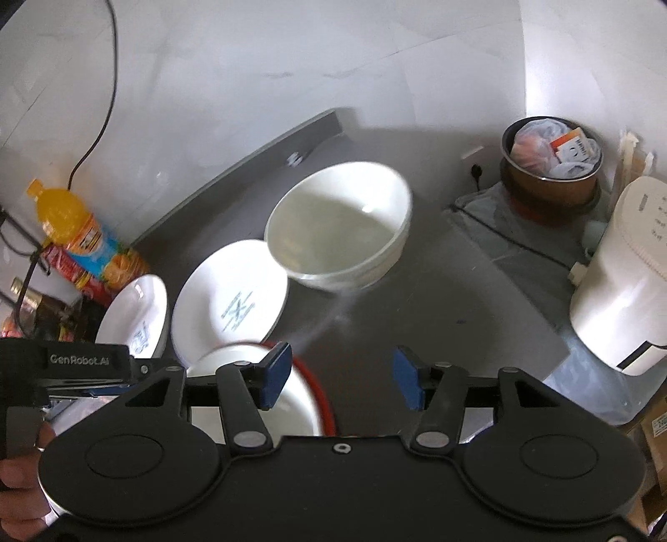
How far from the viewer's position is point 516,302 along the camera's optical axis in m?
0.246

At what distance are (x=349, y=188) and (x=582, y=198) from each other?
450 mm

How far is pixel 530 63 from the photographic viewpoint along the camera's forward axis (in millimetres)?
505

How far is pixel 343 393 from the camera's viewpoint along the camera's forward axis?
25.9 centimetres

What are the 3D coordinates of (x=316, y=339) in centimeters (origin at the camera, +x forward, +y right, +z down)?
(29.8, -2.5, 5.7)

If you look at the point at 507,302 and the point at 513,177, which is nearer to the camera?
the point at 507,302

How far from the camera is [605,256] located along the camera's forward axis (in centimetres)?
28.4

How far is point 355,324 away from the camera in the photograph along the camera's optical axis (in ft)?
0.969

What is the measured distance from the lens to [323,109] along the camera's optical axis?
46.8 cm

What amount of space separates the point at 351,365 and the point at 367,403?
0.130 feet

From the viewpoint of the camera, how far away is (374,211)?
331 mm

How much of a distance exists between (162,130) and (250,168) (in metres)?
0.163

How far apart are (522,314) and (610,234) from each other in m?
0.189

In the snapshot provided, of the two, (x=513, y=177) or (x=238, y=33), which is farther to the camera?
(x=513, y=177)

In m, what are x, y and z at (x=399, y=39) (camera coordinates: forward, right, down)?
(0.419, 0.099, -0.415)

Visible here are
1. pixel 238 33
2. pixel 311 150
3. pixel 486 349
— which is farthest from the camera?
pixel 311 150

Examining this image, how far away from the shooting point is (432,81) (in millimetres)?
497

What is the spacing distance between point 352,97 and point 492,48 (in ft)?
1.160

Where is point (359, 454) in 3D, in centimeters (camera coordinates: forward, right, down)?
(5.4, 0.3, 3.4)

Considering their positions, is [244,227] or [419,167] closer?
[244,227]

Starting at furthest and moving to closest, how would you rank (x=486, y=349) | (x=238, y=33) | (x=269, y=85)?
(x=269, y=85), (x=238, y=33), (x=486, y=349)

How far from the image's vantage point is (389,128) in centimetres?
53.6

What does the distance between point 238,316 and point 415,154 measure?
0.468 meters
